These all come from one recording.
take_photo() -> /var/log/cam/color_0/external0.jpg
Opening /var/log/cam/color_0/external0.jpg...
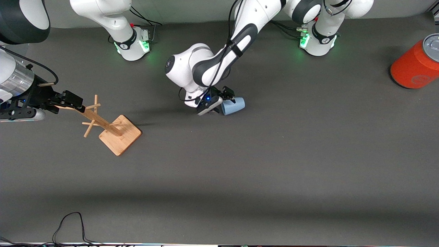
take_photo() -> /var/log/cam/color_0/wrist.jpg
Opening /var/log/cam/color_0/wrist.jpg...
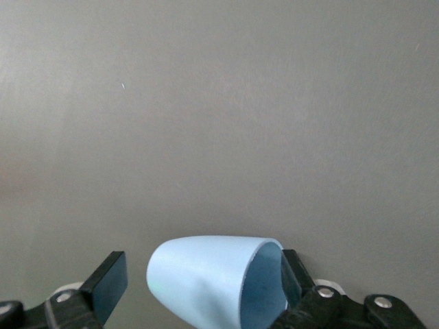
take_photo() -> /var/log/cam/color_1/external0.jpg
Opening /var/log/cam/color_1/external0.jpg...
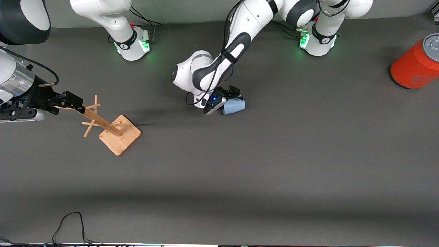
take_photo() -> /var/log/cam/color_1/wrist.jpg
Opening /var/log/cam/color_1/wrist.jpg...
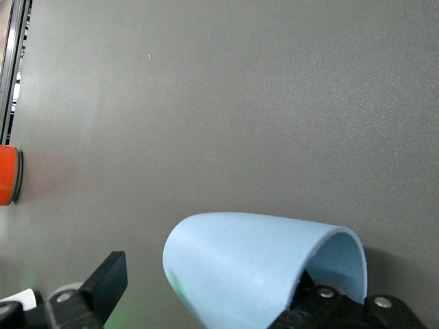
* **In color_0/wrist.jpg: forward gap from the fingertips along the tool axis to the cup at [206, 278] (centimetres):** 1.3
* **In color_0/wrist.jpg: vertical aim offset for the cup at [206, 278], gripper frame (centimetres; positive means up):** -1.4
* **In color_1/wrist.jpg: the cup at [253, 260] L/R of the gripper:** right
